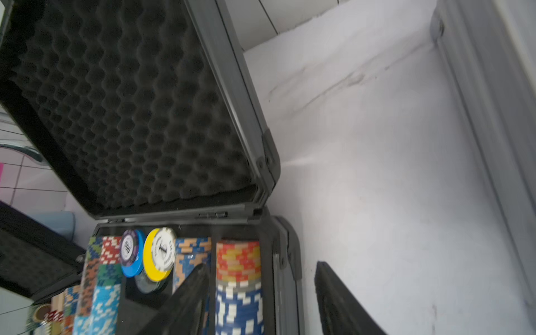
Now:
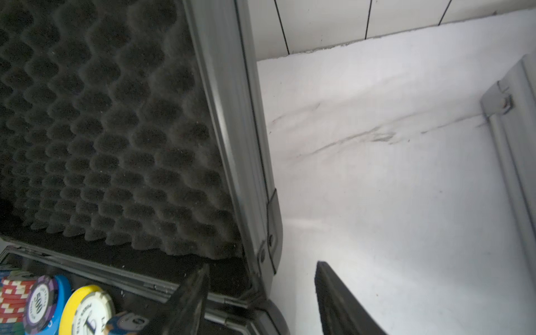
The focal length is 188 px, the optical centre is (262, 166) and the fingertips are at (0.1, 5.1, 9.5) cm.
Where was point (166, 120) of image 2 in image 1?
[190, 95]
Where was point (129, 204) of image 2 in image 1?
[175, 167]
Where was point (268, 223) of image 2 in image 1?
[264, 149]
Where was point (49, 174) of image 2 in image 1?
[120, 160]
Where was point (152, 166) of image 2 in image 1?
[186, 133]
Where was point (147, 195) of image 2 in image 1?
[185, 156]
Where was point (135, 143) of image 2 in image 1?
[173, 115]
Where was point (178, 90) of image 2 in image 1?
[193, 71]
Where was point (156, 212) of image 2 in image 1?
[193, 167]
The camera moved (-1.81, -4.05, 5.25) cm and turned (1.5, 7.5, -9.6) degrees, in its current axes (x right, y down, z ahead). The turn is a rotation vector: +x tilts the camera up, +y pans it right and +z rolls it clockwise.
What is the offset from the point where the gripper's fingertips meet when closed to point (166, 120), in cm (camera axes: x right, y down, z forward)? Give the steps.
In image 1: (190, 95)
Lens distortion: small, but non-square pixels can throw off triangulation
Depth by eye ≈ 9.2 cm
Right of the camera ≈ -4.7 cm
Down from the camera ≈ -2.1 cm
Offset = (right, down, depth) - fingertips = (-4.7, -2.1, 9.2) - (0.1, 5.1, 9.5) = (-4.8, -7.2, -0.3) cm
If I closed now, would that point be between the fingertips? no
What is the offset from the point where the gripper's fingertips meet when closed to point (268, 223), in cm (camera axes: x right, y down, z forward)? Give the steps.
In image 1: (264, 149)
Lens distortion: small
Corrected for the turn = (264, 149) rotated by (-1.5, -7.5, 9.6) degrees = (242, 152)
Shift in y = 152 - 223 = -71 px
Pixels from centre = 152 - 166 = -14 px
Depth = (focal length × move down - pixels from centre × move ahead) / shift = (188 × (-4.05) - (-14) × 5.25) / (-71) = (-761.4 - (-73.5)) / (-71) = -687.9 / (-71) = 9.7 cm
Right of the camera ≈ 0.3 cm
Down from the camera ≈ 2.7 cm
Offset = (right, down, depth) - fingertips = (0.3, 2.7, 9.7) - (0.1, 5.1, 9.5) = (0.2, -2.4, 0.2) cm
If I closed now, would that point be between the fingertips? no
